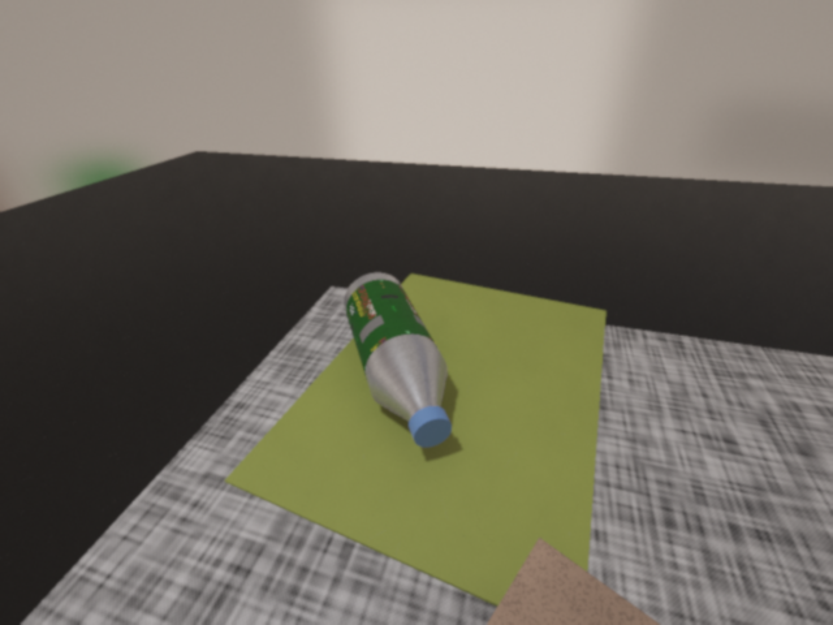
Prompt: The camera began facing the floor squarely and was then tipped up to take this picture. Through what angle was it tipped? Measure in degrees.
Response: 56

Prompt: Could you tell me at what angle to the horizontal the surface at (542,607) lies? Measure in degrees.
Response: 0

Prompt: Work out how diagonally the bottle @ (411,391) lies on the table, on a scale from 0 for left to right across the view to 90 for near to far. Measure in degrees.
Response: 72

